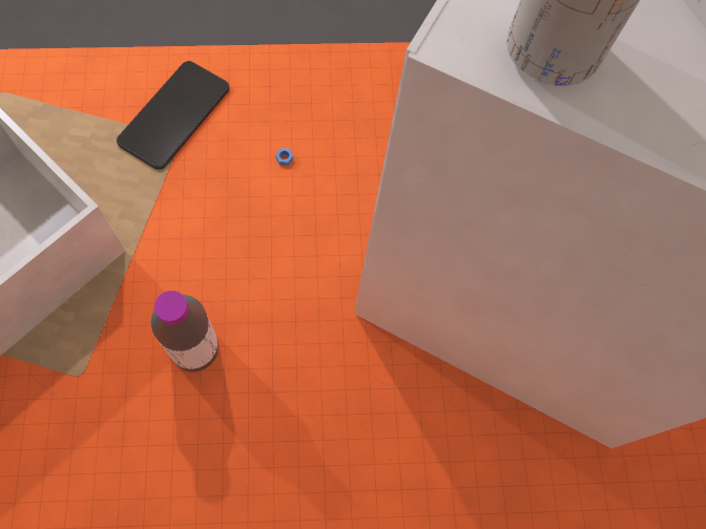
nearest pick (the bottle at (184, 331), the phone at (172, 114)) ... The bottle
the spot at (12, 131) z-depth ... 77 cm
further back: the spot at (410, 15) or the spot at (161, 103) ... The spot at (410, 15)
the spot at (439, 98) → the phone at (172, 114) length ... 57 cm
the spot at (439, 98) compared to the spot at (408, 481), nearer ... The spot at (439, 98)
camera-to-spot at (84, 225) distance ... 73 cm
